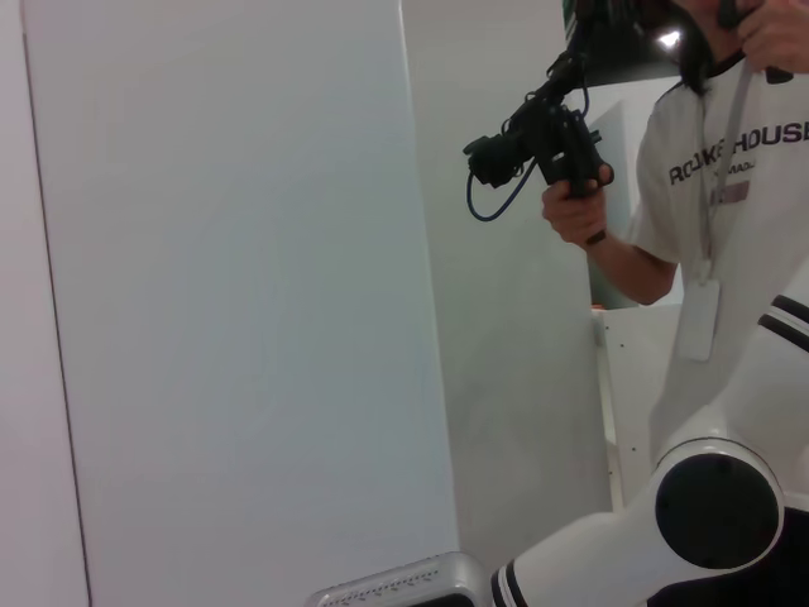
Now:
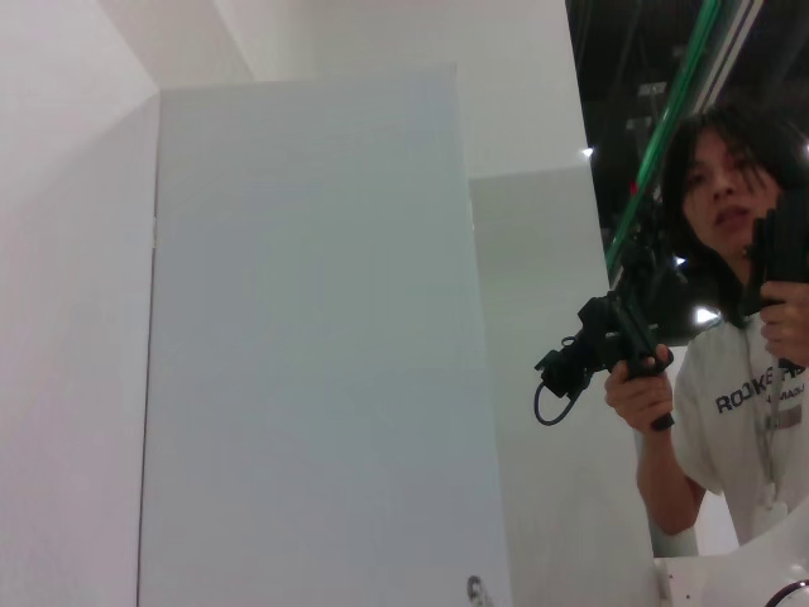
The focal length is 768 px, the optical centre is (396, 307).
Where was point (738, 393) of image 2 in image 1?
[690, 164]
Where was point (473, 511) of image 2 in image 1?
[405, 322]
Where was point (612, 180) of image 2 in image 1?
out of view
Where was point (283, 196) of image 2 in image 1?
out of view
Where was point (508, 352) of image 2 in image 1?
[457, 108]
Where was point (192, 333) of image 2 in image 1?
[85, 138]
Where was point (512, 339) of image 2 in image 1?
[461, 94]
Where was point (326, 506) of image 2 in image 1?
[254, 323]
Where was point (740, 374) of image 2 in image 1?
[692, 144]
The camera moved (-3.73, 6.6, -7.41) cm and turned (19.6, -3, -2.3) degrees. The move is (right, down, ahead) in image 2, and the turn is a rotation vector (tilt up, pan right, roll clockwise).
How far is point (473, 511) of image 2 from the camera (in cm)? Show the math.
In image 1: (405, 322)
Lens distortion: small
Without the rotation = (405, 322) rotated by (-19.6, 3, 2.3) degrees = (441, 599)
Shift in y = 599 − 511 = 88 px
Pixels from centre = 599 − 307 = 292 px
Depth = (focal length × move down − pixels from centre × move ahead) ÷ shift = (768 × 6.6 − 292 × (-7.41)) ÷ 88 = (5068.8 − (-2163.72)) ÷ 88 = 7232.52 ÷ 88 = 82.2 cm
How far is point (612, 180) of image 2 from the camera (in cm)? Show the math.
In image 1: out of view, so can't triangulate
Depth by eye ≈ 509.7 cm
